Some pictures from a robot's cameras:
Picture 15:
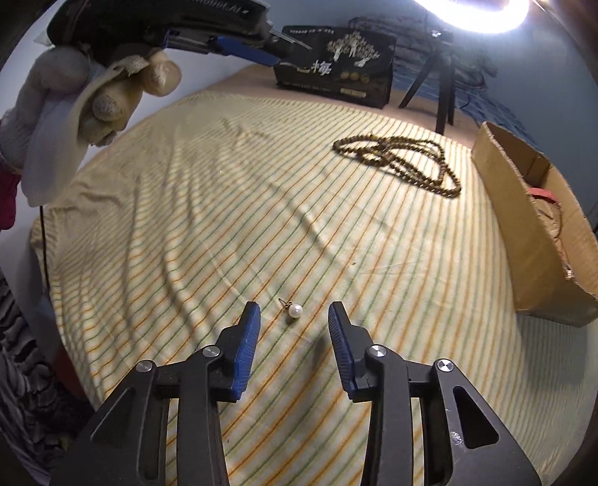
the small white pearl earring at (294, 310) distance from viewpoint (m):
0.134
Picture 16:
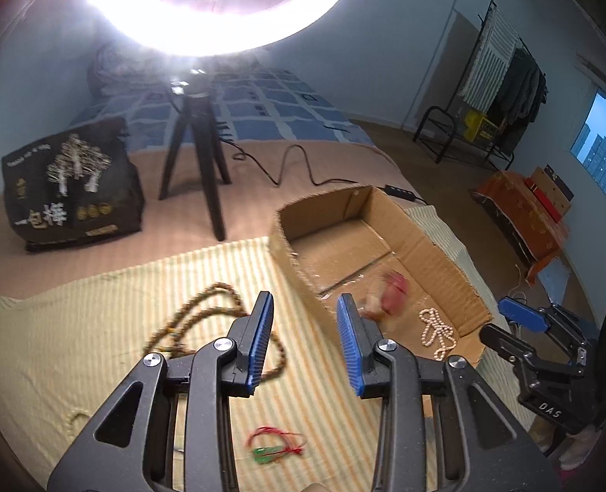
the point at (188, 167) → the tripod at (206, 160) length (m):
0.157
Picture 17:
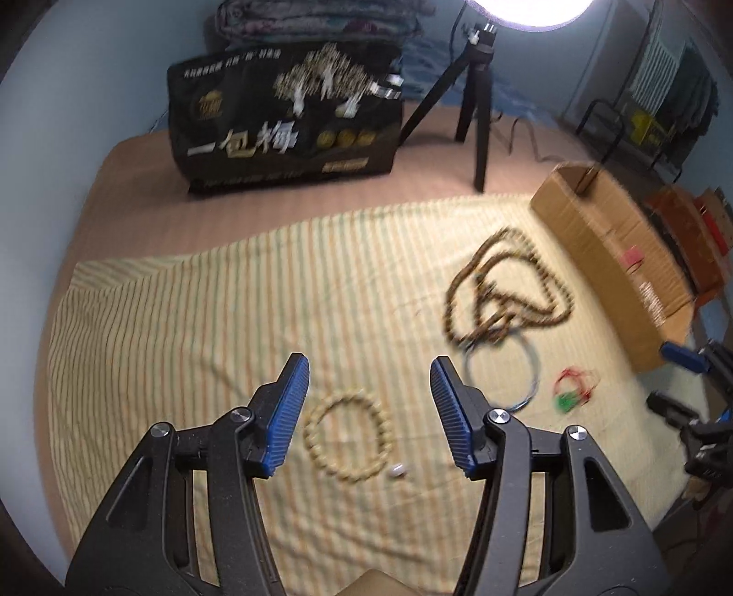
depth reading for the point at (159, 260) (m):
0.210
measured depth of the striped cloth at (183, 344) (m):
0.180
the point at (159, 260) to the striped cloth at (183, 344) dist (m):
0.092
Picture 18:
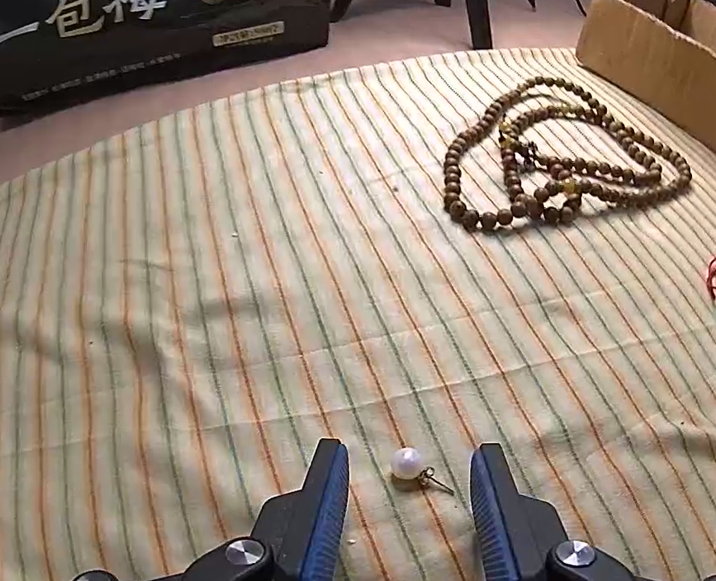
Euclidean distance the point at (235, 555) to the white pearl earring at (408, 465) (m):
0.068
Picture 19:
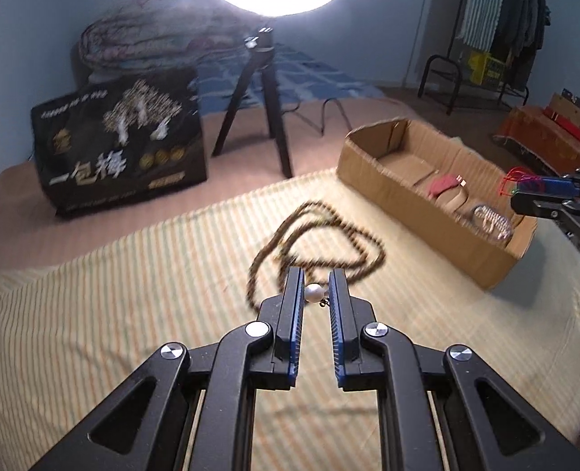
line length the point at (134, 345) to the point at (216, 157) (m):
0.293
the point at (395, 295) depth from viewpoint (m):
0.247
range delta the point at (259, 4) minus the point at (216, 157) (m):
-0.169
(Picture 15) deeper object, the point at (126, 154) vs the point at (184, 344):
point at (126, 154)
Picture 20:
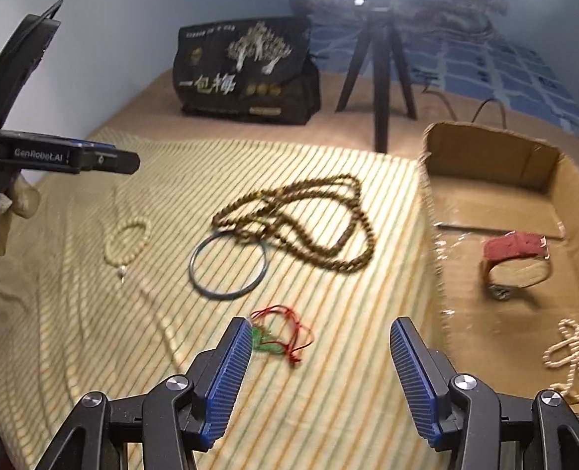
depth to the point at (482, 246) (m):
0.225
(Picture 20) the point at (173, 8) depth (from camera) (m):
0.562
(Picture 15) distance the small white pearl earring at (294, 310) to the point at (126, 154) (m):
0.365
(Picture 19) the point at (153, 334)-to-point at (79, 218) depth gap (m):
0.079
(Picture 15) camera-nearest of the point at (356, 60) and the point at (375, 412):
point at (375, 412)
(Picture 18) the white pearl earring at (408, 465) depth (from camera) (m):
0.131
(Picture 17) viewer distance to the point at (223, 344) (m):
0.187
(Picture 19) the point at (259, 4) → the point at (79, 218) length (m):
0.343
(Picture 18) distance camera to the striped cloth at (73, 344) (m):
0.155
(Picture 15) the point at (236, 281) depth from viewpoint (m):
0.150
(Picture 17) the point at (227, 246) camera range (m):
0.226
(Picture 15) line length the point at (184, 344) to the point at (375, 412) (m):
0.119
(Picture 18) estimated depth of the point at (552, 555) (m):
0.070
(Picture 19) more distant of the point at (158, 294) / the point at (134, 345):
point at (158, 294)
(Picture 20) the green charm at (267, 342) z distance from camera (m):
0.202
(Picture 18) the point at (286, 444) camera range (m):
0.136
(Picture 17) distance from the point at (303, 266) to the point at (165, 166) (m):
0.272
